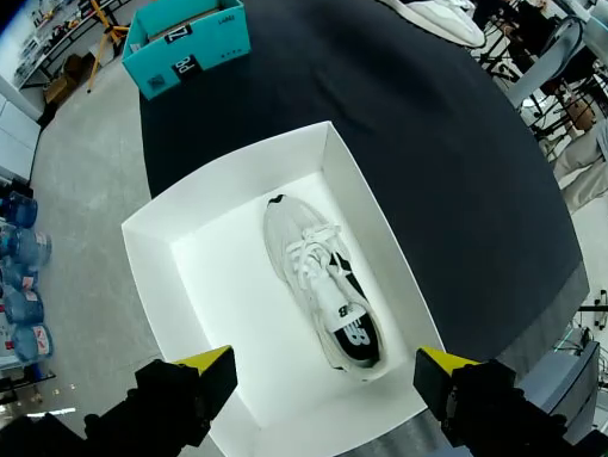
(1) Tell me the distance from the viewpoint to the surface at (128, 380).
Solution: around 102.8 centimeters
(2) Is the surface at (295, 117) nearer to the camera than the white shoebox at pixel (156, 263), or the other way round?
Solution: the white shoebox at pixel (156, 263)
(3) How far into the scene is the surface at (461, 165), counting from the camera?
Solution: around 44.8 centimeters
